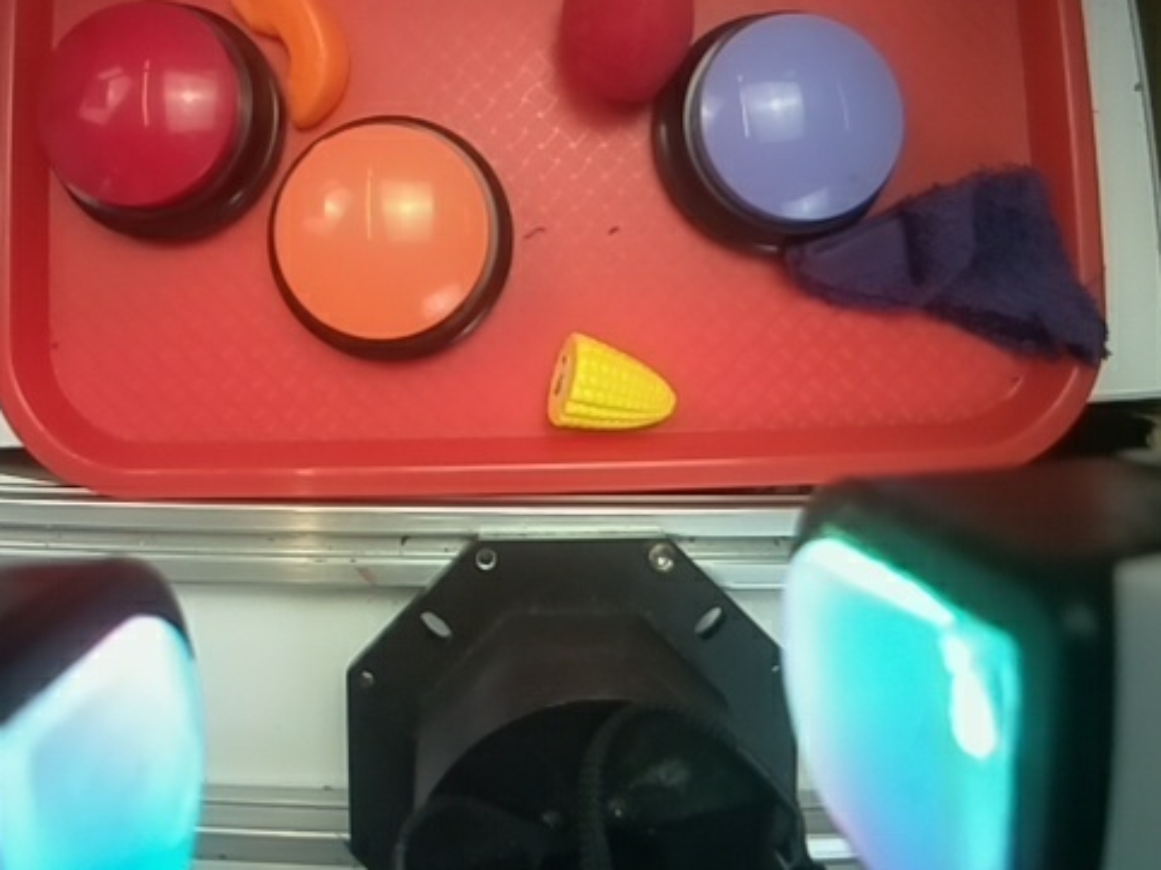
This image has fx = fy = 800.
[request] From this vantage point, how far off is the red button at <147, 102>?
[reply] 25.9 centimetres
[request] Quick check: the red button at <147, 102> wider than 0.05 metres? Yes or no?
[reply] yes
